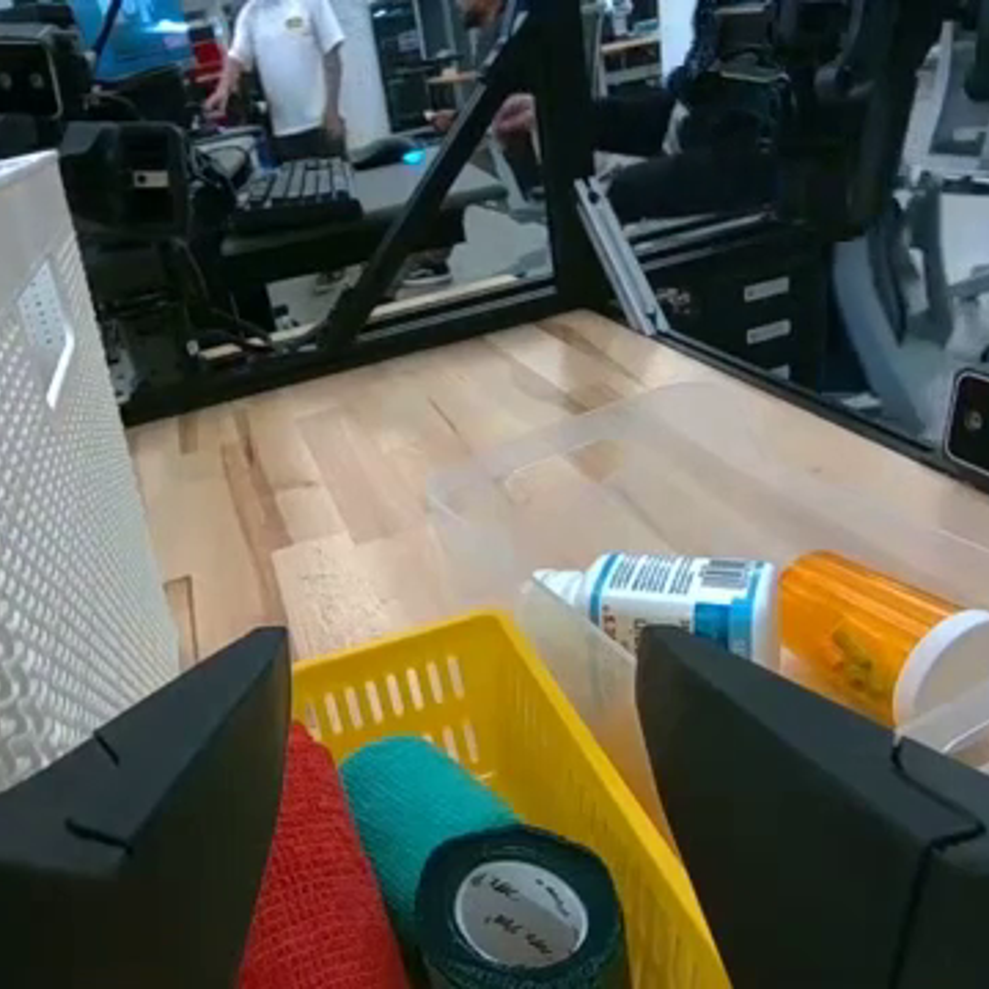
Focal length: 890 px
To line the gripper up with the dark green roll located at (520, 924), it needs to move 20 mm right.
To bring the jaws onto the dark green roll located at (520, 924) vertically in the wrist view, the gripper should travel 106 mm down.
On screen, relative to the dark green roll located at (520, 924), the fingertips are higher.
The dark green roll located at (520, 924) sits 206 mm from the camera.
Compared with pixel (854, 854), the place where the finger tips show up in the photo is higher.
